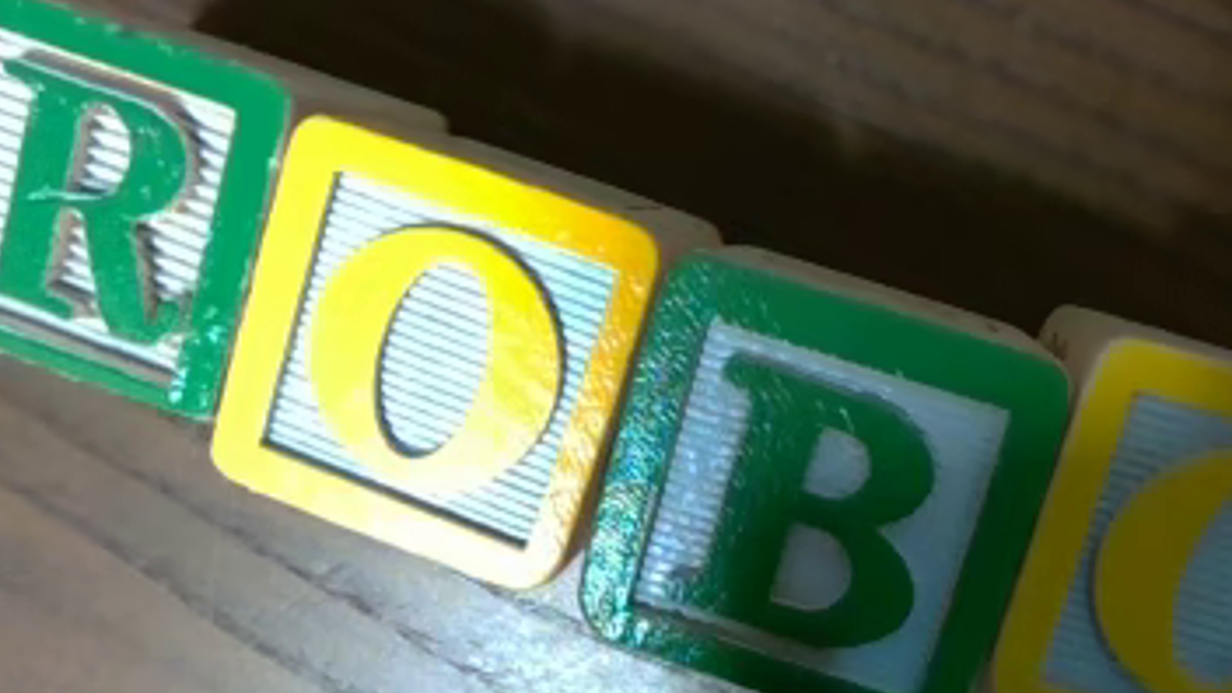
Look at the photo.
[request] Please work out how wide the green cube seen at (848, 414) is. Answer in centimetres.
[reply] 3.0 centimetres.
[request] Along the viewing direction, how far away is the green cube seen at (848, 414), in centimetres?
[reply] 8.1 centimetres.
